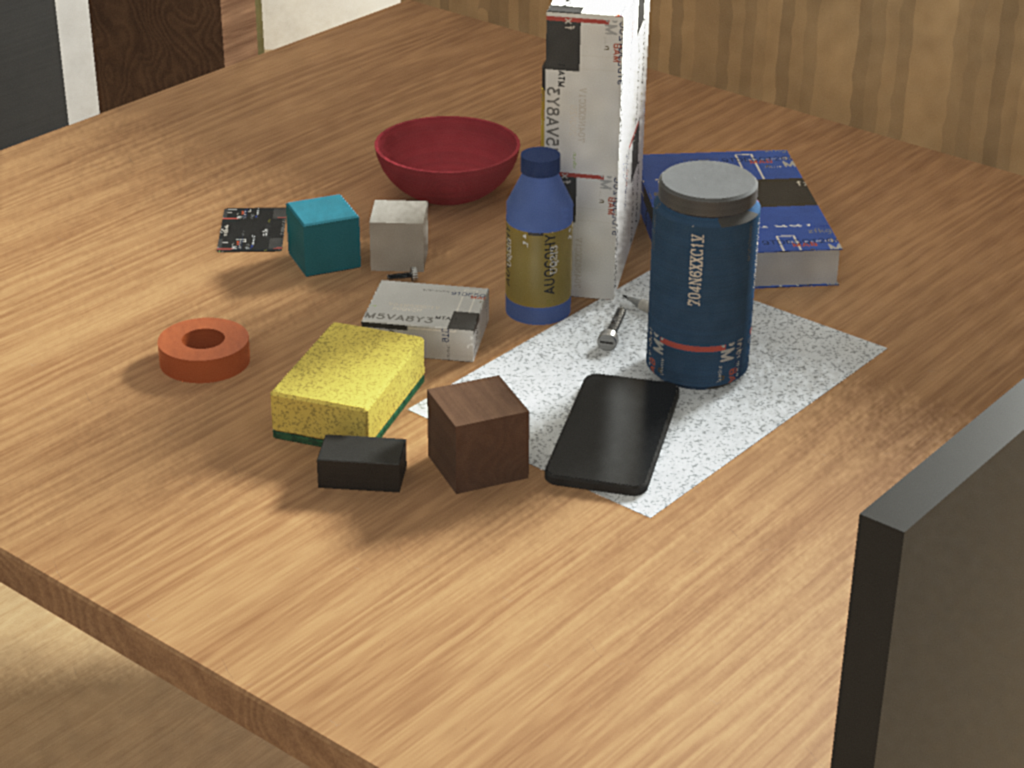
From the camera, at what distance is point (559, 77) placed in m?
1.467

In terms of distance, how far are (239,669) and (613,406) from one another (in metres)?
0.371

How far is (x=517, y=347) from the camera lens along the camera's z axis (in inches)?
58.40

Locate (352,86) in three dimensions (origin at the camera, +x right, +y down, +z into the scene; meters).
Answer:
(-0.159, -0.296, 1.950)

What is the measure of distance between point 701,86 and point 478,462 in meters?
0.773

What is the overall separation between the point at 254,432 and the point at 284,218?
1.155 feet

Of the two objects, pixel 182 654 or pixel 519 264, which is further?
pixel 519 264

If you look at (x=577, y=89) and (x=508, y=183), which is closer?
(x=577, y=89)

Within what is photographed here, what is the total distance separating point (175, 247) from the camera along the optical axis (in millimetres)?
1630

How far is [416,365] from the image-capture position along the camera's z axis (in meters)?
1.413

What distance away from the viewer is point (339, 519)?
128.0 cm

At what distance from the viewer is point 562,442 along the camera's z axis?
1.349 m

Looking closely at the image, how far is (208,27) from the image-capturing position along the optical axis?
333.2 cm

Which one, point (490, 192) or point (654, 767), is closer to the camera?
point (654, 767)

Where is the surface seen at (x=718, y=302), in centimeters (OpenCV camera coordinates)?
(14.6, -5.8, 138.8)

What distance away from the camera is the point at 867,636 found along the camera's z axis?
0.788 m

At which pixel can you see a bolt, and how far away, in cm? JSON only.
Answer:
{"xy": [610, 334], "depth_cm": 147.2}

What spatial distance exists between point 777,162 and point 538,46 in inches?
16.95
